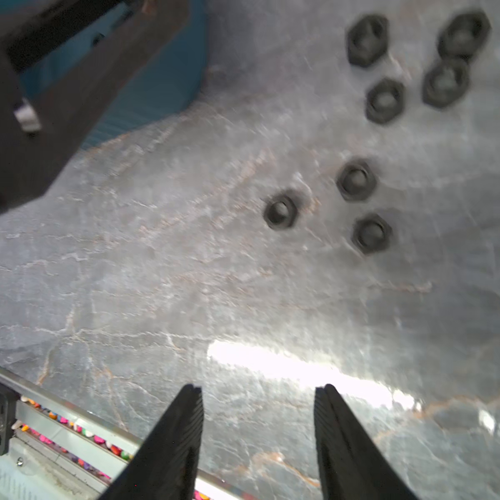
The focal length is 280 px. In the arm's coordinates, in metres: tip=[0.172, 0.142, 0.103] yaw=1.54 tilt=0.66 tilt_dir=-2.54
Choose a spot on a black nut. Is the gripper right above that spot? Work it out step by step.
Black nut: pixel (368, 33)
Spot straight below the gripper: (317, 336)
Error right in the picture ≈ 0.034 m
Error up in the picture ≈ 0.175 m
Picture right, in the arm's axes = (cos(yaw), sin(yaw)) = (cos(1.54), sin(1.54)) = (0.031, 1.000)
Picture up, in the arm's axes = (-sin(yaw), cos(yaw)) = (-1.000, 0.031)
Move = error right * picture right + error up * picture up = 0.034 * (0.031, 1.000) + 0.175 * (-1.000, 0.031) = (-0.174, 0.039) m
New position = tip + move = (0.172, 0.142) + (-0.174, 0.039) = (-0.002, 0.181) m
Length of the move = sqrt((-0.174)^2 + 0.039^2) = 0.178 m
Lined up (within 0.02 m)? 0.178 >= 0.02, so no
